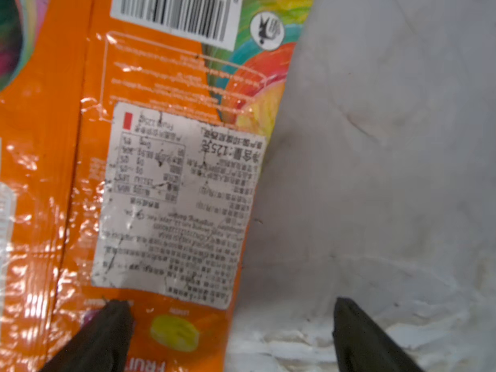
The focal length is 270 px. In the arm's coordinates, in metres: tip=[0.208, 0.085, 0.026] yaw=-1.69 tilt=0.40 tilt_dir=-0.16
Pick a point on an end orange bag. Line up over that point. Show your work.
End orange bag: pixel (75, 80)
Going straight down, the gripper lands at: (233, 313)
Gap right in the picture ≈ -0.047 m
Gap up in the picture ≈ 0.072 m
Picture right, in the arm's axes = (cos(yaw), sin(yaw)) = (cos(-1.69), sin(-1.69)) = (-0.119, -0.993)
Picture up, in the arm's axes = (-sin(yaw), cos(yaw)) = (0.993, -0.119)
Move = gap right × picture right + gap up × picture up = -0.047 × (-0.119, -0.993) + 0.072 × (0.993, -0.119) = (0.077, 0.038) m
Target = tip + move = (0.208, 0.085) + (0.077, 0.038) = (0.285, 0.123) m
Length of the move = √(0.077² + 0.038²) = 0.086 m
Lined up already (within 0.02 m)? 0.086 ≥ 0.02, so no
